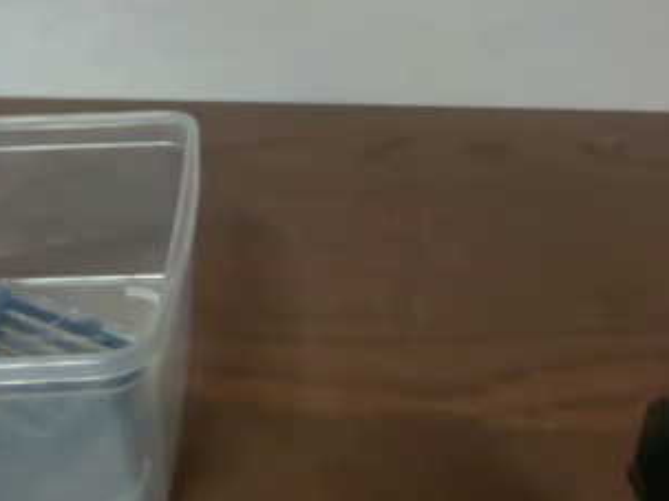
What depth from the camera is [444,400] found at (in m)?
0.337

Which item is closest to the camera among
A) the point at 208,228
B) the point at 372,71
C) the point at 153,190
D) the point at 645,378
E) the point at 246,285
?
the point at 645,378

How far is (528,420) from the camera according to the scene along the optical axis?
32.8cm

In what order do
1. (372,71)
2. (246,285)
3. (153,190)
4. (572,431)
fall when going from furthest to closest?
(372,71), (246,285), (153,190), (572,431)

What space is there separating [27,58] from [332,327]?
0.399 m

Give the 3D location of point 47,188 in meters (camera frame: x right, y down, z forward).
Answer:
(-0.154, -0.033, 0.373)

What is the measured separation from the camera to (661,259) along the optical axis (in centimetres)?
43.2

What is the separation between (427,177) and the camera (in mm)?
508

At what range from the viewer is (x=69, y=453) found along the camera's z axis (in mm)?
238

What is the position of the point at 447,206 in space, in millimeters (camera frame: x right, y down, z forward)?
(73, -30, 475)

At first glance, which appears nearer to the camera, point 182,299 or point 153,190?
point 182,299

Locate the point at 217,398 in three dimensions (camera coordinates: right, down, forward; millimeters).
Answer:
(-55, 68, 334)

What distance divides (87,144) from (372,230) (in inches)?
7.15

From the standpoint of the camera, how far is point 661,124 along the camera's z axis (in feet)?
1.899

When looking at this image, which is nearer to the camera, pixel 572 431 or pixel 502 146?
pixel 572 431

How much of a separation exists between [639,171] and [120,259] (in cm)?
36.1

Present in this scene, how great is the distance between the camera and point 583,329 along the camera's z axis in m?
0.379

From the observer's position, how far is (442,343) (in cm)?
36.9

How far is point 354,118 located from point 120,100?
0.679 ft

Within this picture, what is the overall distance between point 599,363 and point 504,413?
0.062 meters

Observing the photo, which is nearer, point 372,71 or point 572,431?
point 572,431

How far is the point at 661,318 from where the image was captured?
1.268 ft

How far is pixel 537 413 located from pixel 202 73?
401mm
